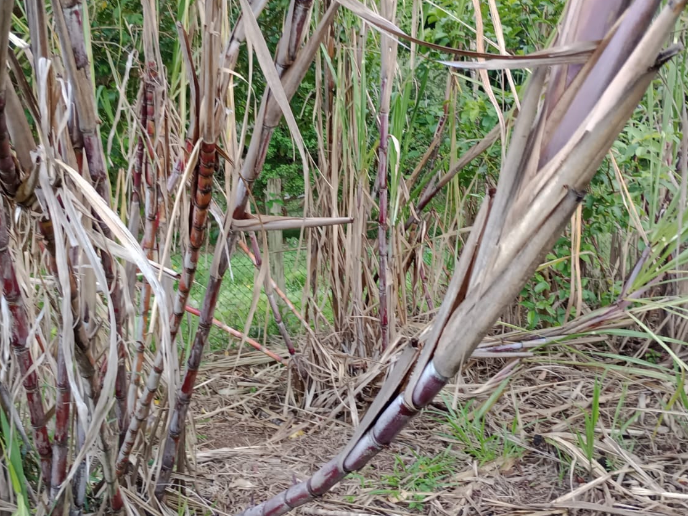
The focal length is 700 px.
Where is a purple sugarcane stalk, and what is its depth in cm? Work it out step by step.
Location: (160, 354)
Edge pixels: (121, 473), (330, 11)
Size in pixels = sqrt((330 - 121)^2 + (473 - 11)^2) = 507 px
Real size: about 140.3 cm
Depth = focal length * real size / size in pixels = 700 * 140.3 / 507 = 193.7 cm
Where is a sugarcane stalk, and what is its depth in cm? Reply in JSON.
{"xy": [147, 166], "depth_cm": 220.8}
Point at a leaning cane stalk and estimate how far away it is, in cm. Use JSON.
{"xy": [249, 171], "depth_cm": 169.4}
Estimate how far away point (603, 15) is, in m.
1.027
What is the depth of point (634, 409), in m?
3.018
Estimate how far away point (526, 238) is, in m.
1.079
